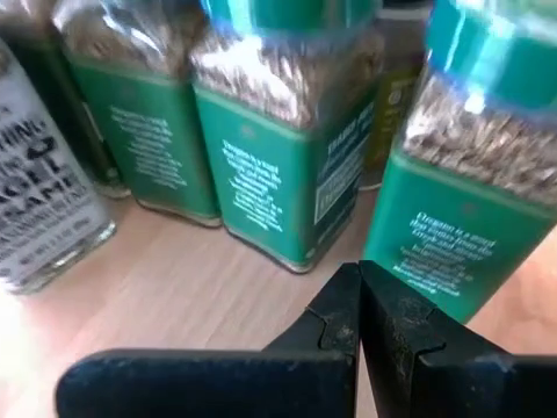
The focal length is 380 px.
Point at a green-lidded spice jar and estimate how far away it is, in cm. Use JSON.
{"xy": [129, 36], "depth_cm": 9.7}
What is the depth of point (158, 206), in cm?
15.6
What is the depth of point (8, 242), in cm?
11.8
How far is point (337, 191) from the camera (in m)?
0.126
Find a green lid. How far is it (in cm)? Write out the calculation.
Pixel: (544, 64)
Opposite edges: (551, 110), (556, 22)
Span in pixels = sqrt((556 - 551)**2 + (110 - 22)**2) = 88 px
Physical span ~ 1.4 cm
Depth = focal length * physical span / span in pixels = 380 * 1.4 / 88 = 6.0 cm
